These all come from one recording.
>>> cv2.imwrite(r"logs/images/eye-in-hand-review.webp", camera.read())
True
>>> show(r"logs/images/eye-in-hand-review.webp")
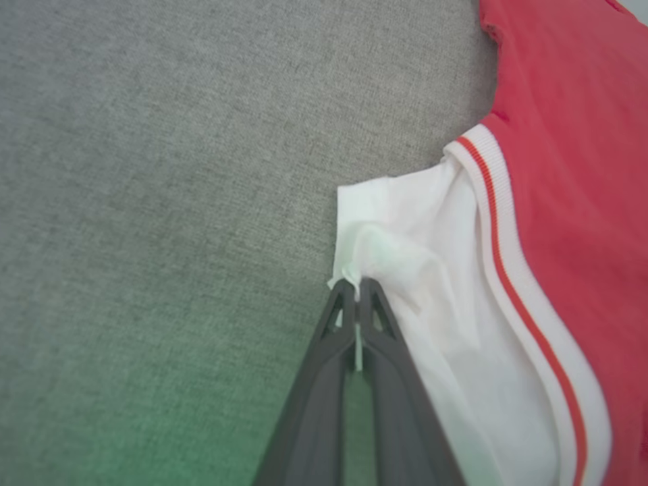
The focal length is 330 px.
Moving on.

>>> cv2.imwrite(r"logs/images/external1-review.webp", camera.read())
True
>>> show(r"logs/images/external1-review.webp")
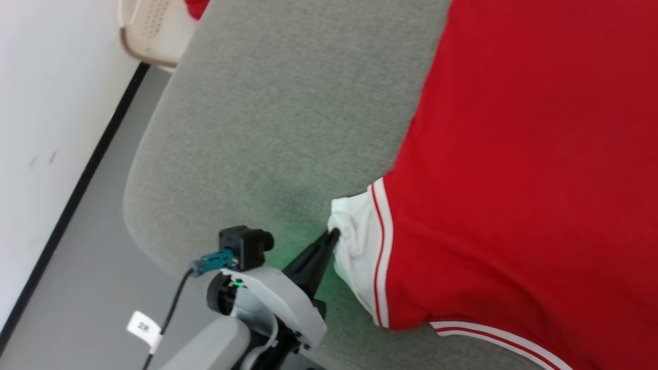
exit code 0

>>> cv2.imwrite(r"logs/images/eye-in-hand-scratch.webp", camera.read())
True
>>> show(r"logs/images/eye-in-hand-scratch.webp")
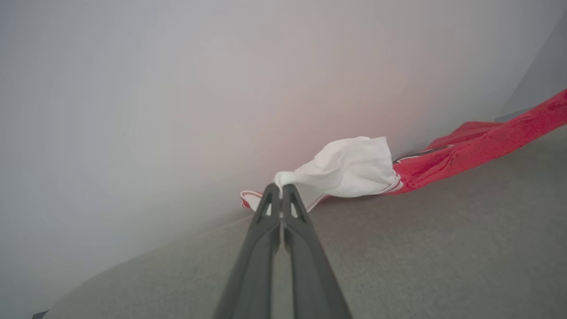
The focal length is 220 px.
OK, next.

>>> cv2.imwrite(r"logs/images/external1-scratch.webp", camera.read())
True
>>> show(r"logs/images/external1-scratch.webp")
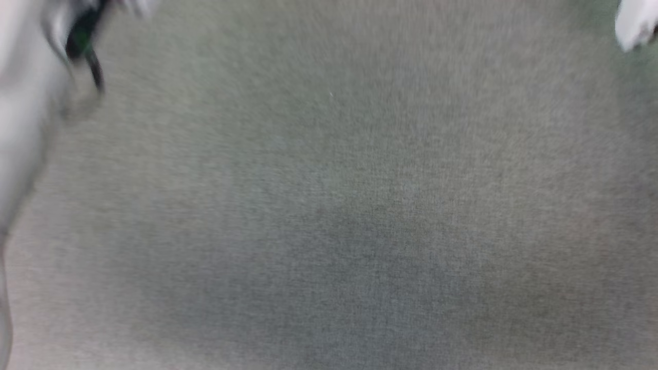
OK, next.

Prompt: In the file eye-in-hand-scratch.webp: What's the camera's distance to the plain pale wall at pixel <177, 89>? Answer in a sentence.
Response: The plain pale wall at pixel <177, 89> is at a depth of 28cm.

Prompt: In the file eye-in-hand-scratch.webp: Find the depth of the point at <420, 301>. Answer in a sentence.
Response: Along the camera's viewing axis, the point at <420, 301> is 17cm out.

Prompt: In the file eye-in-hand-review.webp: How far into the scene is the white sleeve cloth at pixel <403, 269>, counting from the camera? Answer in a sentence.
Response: The camera is separated from the white sleeve cloth at pixel <403, 269> by 10cm.

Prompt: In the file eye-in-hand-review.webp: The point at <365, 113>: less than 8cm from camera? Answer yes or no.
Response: no

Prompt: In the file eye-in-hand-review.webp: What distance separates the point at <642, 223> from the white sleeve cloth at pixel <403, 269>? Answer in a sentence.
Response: Going straight from the point at <642, 223> to the white sleeve cloth at pixel <403, 269> covers 12cm.

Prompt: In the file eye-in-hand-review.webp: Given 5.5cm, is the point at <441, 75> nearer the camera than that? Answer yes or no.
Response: no

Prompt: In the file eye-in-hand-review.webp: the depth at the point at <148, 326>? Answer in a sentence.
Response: The point at <148, 326> sits 10cm from the camera.

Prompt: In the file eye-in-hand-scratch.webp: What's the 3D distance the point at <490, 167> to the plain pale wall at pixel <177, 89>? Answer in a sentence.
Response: From the point at <490, 167> to the plain pale wall at pixel <177, 89> it is 42cm.

